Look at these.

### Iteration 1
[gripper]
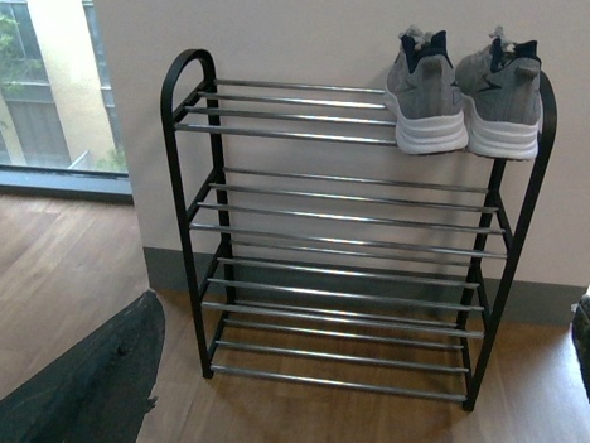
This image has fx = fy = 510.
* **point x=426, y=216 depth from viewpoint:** 35.4 inches

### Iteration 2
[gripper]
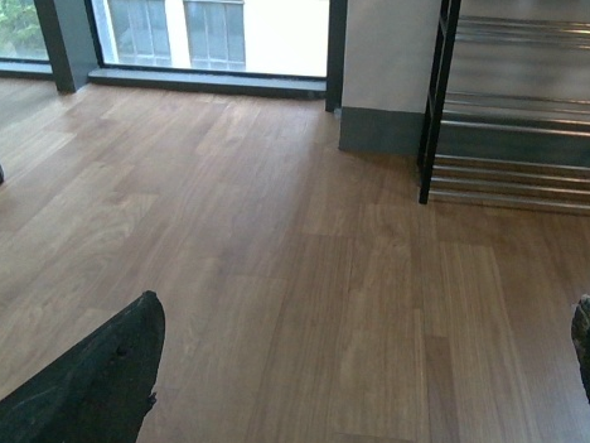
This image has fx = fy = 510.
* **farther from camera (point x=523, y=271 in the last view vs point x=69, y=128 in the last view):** point x=69, y=128 in the last view
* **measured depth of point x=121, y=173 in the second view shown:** 47.0 inches
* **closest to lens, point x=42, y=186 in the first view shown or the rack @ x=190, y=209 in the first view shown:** the rack @ x=190, y=209 in the first view shown
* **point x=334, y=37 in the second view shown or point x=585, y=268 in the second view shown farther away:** point x=334, y=37 in the second view shown
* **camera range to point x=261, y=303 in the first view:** 40.3 inches
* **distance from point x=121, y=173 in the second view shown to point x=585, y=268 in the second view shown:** 39.3 inches
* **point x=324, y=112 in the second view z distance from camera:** 58.2 inches
